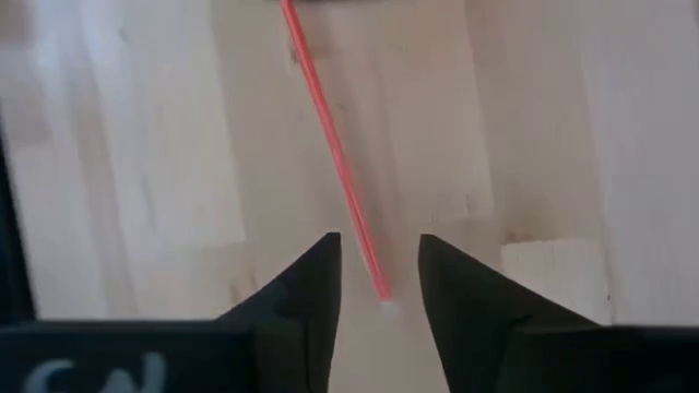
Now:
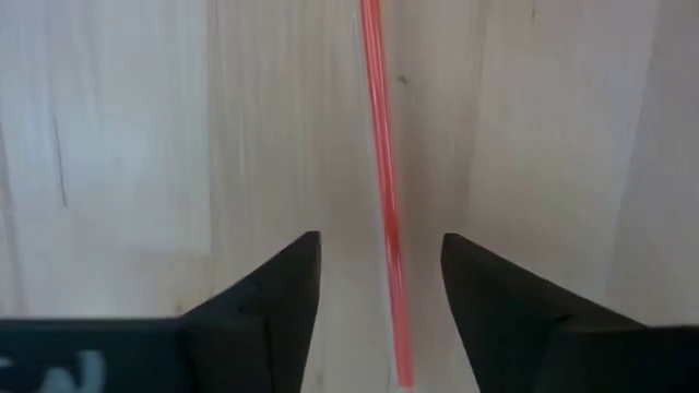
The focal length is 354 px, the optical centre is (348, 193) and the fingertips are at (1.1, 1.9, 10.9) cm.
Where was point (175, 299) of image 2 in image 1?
[227, 280]
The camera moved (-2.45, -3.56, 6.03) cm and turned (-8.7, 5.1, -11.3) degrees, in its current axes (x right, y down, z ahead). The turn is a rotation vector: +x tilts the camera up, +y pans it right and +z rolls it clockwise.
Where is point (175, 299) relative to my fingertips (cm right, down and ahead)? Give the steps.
Same point in image 1: (227, 280)
Lens distortion: small
With the camera's turn undone = (227, 280) rotated by (8.7, -5.1, 11.3) degrees = (184, 198)
Parallax in y = 198 − 299 = -101 px
Pixels from centre = 198 − 193 = 5 px
Depth = (focal length × move down − pixels from centre × move ahead) / parallax = (354 × (-3.56) − 5 × 6.03) / (-101) = (-1260.24 − 30.15) / (-101) = -1290.39 / (-101) = 12.8 cm
Right of the camera = (x − centre x) × depth / focal length = (175 − 348) × 12.8 / 354 = -6.3 cm
Down from the camera = (y − centre y) × depth / focal length = (299 − 193) × 12.8 / 354 = 3.8 cm
Offset = (right, down, depth) − fingertips = (-6.3, 3.8, 12.8) − (1.1, 1.9, 10.9) = (-7.4, 1.9, 1.9) cm
Between the fingers? no
